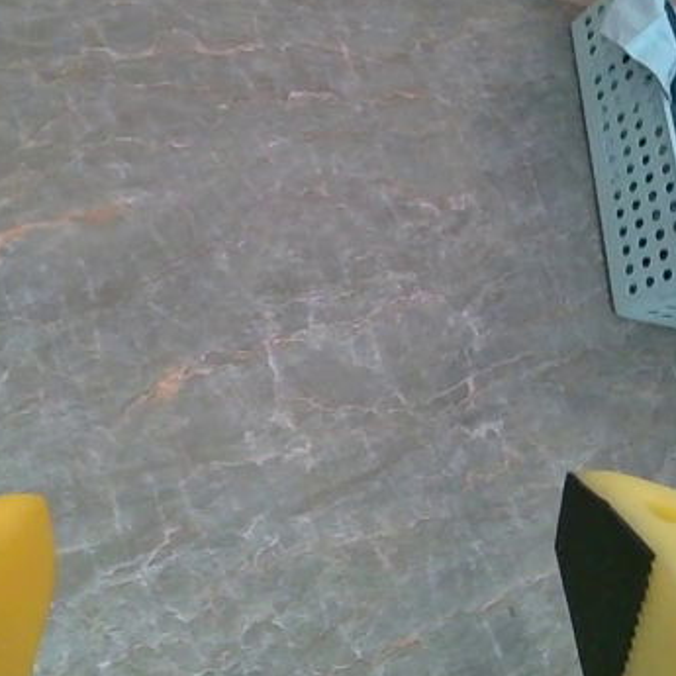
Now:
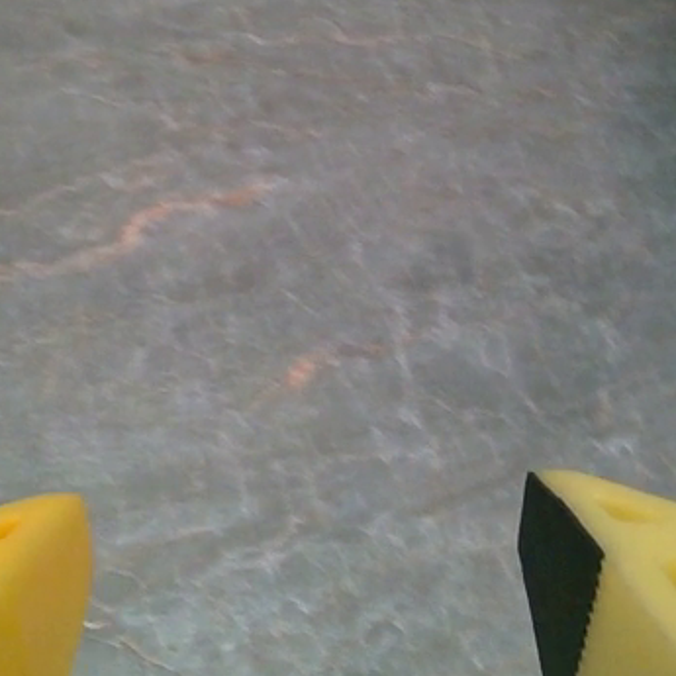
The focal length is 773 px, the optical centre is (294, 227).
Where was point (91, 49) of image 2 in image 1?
out of view
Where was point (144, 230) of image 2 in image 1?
[1, 251]
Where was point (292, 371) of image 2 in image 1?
[161, 382]
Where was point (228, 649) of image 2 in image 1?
[105, 667]
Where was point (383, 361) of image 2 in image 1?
[253, 366]
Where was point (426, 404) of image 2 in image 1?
[297, 405]
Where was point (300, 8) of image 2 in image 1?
[158, 20]
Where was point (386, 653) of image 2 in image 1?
[267, 652]
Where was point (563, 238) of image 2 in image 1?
[427, 234]
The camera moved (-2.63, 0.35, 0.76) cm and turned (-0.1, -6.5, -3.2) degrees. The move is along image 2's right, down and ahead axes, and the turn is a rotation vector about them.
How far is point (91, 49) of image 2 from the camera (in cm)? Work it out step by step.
Match in image 1: out of view, so can't triangulate
Depth by eye: about 41.9 cm
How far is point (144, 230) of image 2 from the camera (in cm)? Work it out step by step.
Match in image 1: (1, 251)
Lens distortion: small
Without the rotation = (1, 251) rotated by (0.1, 6.5, 3.2) degrees = (97, 235)
Disparity in x = 97 - 144 = -47 px
Pixels from centre = 97 - 294 = -197 px
Depth = (focal length * move right - pixels from centre * move ahead) / disparity = (773 * (-2.63) - (-197) * 0.76) / (-47) = (-2032.99 - (-149.72)) / (-47) = -1883.27 / (-47) = 40.1 cm
